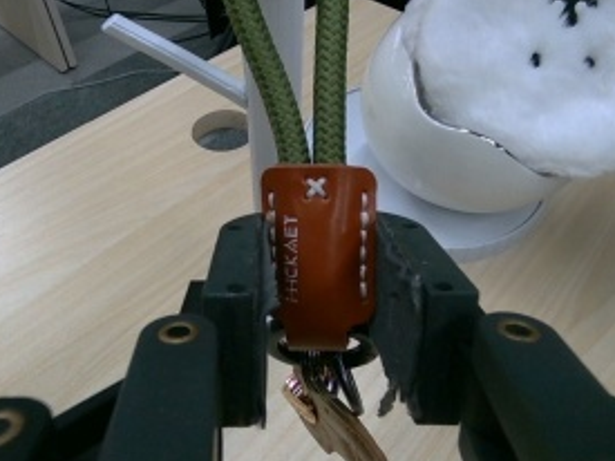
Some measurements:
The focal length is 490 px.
Of the surface at 133,238 and the surface at 180,325, the one farther from the camera is the surface at 133,238.
Along the camera's viewing axis, the surface at 88,374 is 243 millimetres out.
From the viewpoint of this photo, the surface at 273,408 is 236 millimetres away.
